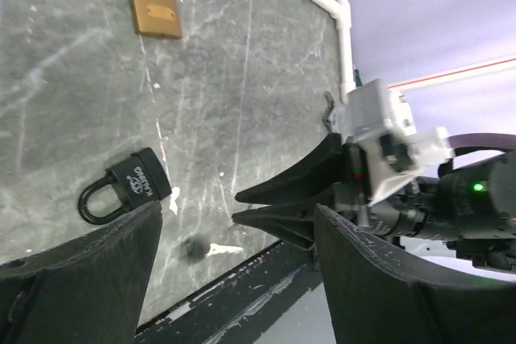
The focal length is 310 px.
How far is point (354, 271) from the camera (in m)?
0.091
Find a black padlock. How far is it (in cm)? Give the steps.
Position in the image: (137, 177)
Edge pixels: (78, 207), (163, 169)
Span in the image = sqrt((163 - 78)**2 + (207 - 169)**2) = 93 px
Real span ~ 8.6 cm
Depth = focal length * real span / span in the image = 310 * 8.6 / 93 = 28.7 cm
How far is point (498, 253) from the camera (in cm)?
25.5
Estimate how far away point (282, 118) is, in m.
0.541
